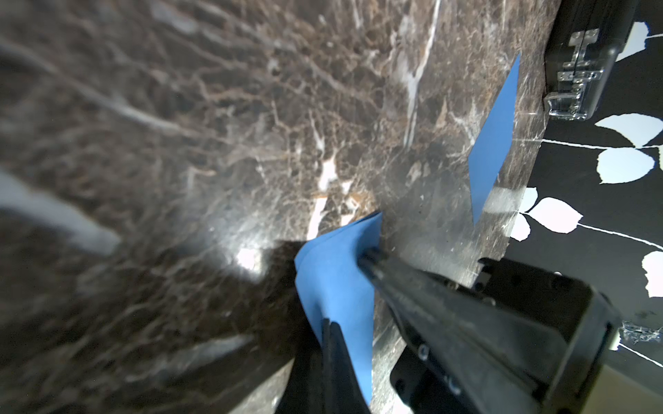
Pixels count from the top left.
Does the TCP fall short of the blue paper @ column 335, row 289 after 0.8 in along its heading?
a: No
b: Yes
Answer: a
up/down in my cam frame to face the blue paper @ column 335, row 289
a: down
b: up
Answer: b
